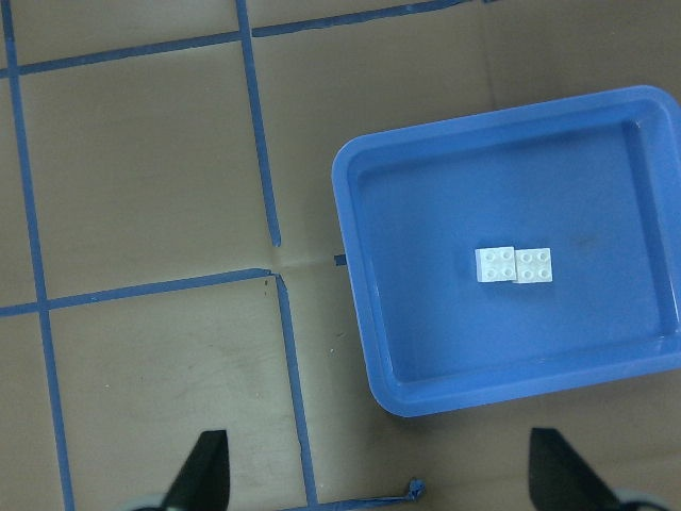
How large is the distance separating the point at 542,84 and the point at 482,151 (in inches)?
3.60

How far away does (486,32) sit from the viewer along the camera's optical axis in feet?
1.63

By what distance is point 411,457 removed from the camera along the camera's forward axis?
0.48 m

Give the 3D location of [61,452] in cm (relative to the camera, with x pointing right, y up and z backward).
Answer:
(-28.4, -19.8, -49.0)

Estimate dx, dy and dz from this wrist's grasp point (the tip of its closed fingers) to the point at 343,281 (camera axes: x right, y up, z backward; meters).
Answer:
(-0.014, 0.032, -0.331)

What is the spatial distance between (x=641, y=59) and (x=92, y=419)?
65.9cm

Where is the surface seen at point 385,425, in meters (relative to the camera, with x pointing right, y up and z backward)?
(0.040, -0.169, -0.486)

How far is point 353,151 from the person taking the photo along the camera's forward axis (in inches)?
18.17

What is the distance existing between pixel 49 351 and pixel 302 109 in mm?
353

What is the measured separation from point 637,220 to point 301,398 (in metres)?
0.38

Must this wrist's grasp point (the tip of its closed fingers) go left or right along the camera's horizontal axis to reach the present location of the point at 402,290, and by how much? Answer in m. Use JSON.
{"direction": "right", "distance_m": 0.045}

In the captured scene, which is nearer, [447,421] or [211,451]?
[211,451]

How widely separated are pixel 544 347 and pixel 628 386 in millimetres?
91

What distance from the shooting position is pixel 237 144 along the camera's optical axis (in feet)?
1.63

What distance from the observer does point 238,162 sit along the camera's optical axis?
0.50m

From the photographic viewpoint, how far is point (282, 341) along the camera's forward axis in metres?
0.49

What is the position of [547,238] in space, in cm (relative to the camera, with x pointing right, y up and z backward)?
(20.1, 1.6, -48.8)

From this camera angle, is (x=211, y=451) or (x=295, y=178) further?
(x=295, y=178)

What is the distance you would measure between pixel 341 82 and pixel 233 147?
127 millimetres

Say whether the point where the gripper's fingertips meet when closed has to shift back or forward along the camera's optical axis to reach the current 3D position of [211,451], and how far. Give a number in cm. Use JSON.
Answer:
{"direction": "back", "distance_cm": 3.1}

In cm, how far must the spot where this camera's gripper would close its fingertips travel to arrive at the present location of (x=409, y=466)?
36.2

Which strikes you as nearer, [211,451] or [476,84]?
[211,451]

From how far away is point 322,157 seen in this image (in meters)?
0.49

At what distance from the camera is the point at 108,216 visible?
49.7cm

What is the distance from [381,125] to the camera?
19.49 inches
